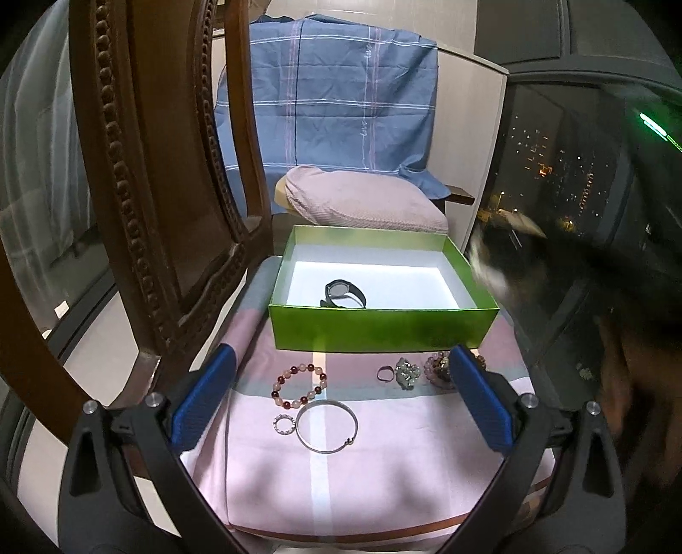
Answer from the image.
Q: The spot at <445, 320> and the spot at <350, 278>: which one is nearer to the camera?
A: spot at <445, 320>
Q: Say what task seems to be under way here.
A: It looks like the gripper is being used to put jewelry and a watch into a box, or to take them out.
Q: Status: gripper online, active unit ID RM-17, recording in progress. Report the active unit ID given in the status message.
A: The active unit ID is RM-17.
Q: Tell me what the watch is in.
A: The watch is in an open box with green sides and a white inside.
Q: Check which of the blue checked sheet at <328, 94> and the green box at <383, 328> is farther from the camera.
A: blue checked sheet
Q: Hey, which is nearer the camera, the dark watch at <342, 294> or the pink pillow at <362, 203>?
A: dark watch
Q: Range to the spot at <177, 323>? [centimetres] Digits only.
A: 18.7
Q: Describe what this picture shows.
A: A gripper with two blue-padded jaws faces a cloth-covered chair seat holding an open green box with a dark watch in it and several pieces of jewelry in front, with a blue checked cloth behind and city lights outside a window at night.
